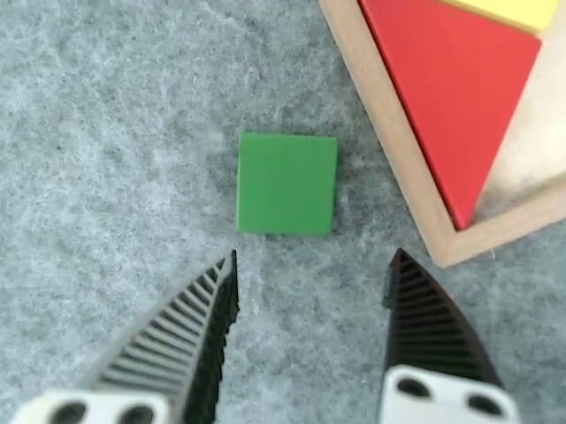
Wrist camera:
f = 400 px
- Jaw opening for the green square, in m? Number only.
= 0.033
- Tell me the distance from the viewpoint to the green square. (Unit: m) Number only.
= 0.132
